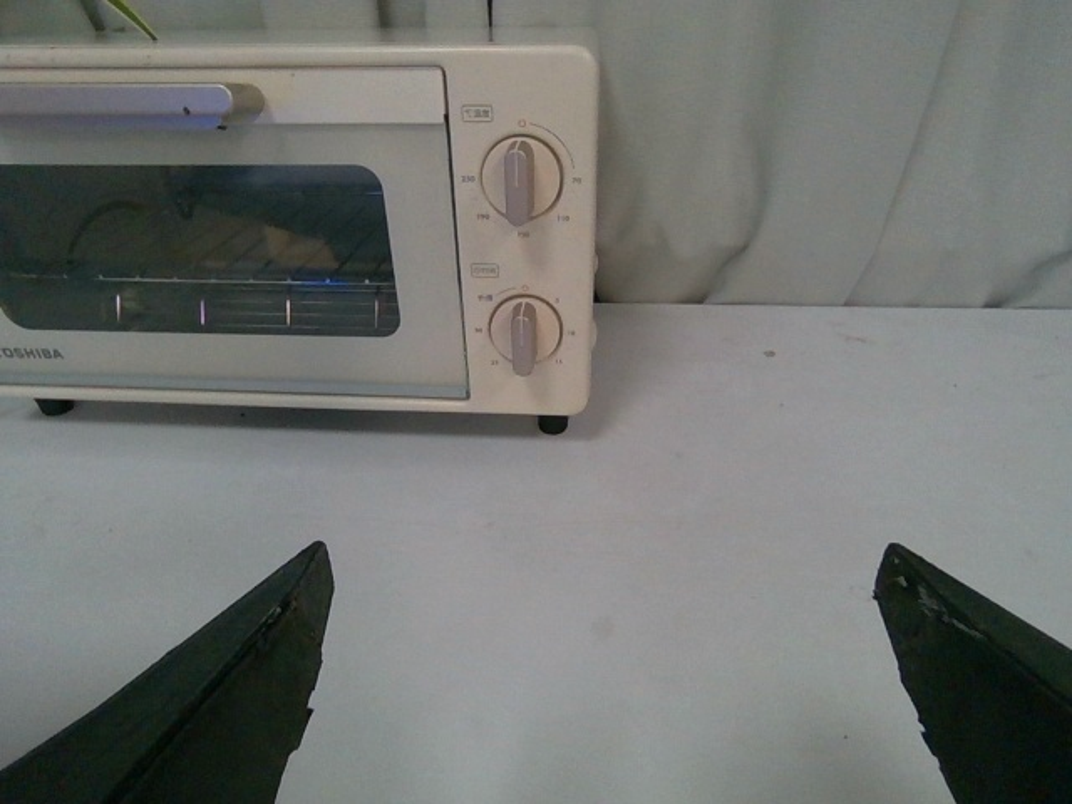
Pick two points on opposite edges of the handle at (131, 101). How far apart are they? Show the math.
Real size ≈ 1.7 cm
Edges: (131, 84), (131, 126)
Size in pixels = 126 - 84 = 42 px
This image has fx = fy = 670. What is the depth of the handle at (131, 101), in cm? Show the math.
Distance = focal length · real size / size in pixels = 670 · 1.7 / 42 = 27.1 cm
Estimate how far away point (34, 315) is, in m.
0.36
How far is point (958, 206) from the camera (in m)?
0.49
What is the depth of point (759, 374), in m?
0.46
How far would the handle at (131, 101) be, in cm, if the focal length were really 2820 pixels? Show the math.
Distance = focal length · real size / size in pixels = 2820 · 1.7 / 42 = 114.1 cm
